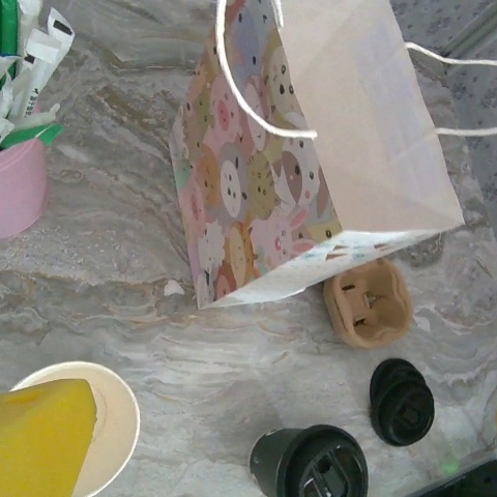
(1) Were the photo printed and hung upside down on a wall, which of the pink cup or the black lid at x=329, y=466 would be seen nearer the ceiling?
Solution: the black lid
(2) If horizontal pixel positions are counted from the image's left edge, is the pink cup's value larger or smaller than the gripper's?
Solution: smaller
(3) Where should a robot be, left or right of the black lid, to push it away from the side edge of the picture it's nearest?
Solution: right
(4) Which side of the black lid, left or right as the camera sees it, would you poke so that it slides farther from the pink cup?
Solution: left
